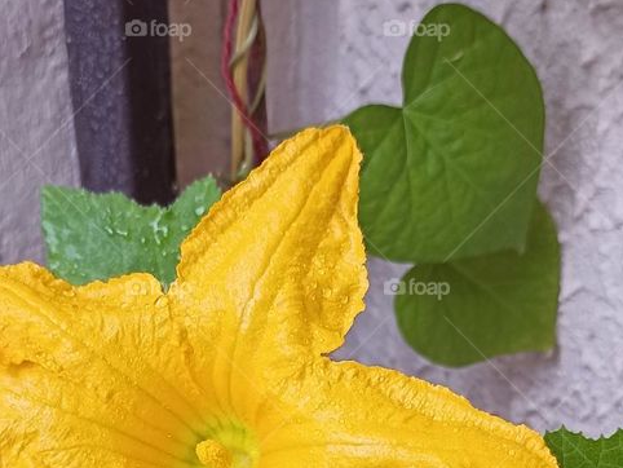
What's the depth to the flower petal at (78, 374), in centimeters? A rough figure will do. Approximately 41 centimeters.
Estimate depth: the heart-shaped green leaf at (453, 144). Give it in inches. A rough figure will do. Approximately 21 inches.
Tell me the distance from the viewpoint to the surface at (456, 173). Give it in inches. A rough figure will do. Approximately 21 inches.
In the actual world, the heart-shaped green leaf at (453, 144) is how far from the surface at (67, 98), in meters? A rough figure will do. Approximately 0.15 meters.
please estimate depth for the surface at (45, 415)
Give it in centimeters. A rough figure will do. Approximately 41 centimeters.
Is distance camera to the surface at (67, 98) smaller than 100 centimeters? Yep.
